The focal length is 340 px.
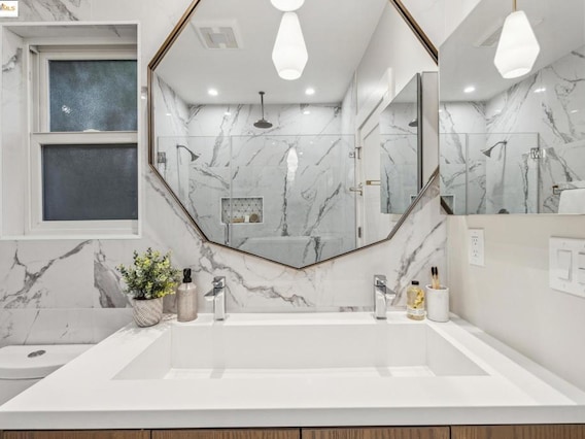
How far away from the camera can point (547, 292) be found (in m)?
0.74

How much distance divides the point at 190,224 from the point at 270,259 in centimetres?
31

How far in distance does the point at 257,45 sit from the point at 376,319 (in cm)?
98

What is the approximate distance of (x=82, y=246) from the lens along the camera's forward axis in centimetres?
118

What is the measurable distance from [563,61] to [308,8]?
791 mm

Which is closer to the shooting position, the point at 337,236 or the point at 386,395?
the point at 386,395

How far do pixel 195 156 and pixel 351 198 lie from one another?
55 centimetres

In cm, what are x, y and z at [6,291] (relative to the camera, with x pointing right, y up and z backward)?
(-99, -25, -118)

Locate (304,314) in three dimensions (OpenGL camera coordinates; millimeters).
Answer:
(41, -326, -1154)

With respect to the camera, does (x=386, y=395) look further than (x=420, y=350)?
No

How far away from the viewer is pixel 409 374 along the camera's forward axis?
1.00m

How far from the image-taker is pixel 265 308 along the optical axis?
3.86 feet

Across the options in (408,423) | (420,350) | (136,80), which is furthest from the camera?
(136,80)

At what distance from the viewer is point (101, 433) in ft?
1.97

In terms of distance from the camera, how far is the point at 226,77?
44.6 inches

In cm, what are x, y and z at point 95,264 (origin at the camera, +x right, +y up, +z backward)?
(-68, -16, -118)

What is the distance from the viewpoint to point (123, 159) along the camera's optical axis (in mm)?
1292

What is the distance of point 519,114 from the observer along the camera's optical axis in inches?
29.1

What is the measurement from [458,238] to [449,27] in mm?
715

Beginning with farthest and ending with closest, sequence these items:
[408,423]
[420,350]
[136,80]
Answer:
[136,80]
[420,350]
[408,423]

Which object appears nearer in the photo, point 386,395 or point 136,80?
point 386,395

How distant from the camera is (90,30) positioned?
121cm

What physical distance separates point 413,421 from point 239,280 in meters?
0.72
